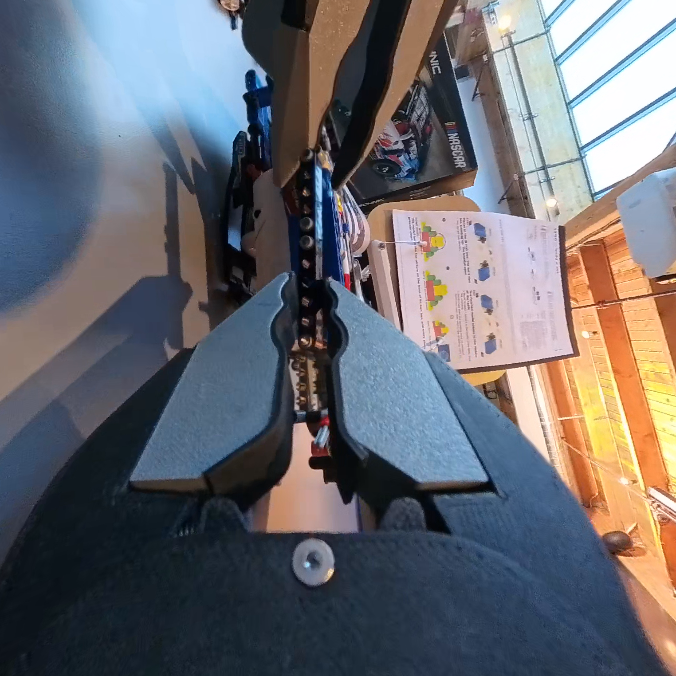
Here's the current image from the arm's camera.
What's the distance to point column 61, row 109 from the camera position? [centimeters]

10.8

Report the depth value at point column 29, row 414. [centimeters]

8.7

Which is at less depth: point column 563, row 663 or point column 155, row 414?

point column 563, row 663

Is it the case that point column 15, row 493 is closer to the camera than point column 74, row 284?

Yes

how far is point column 258, row 396 from point column 74, row 284 in real life
[centimeters]

7.4

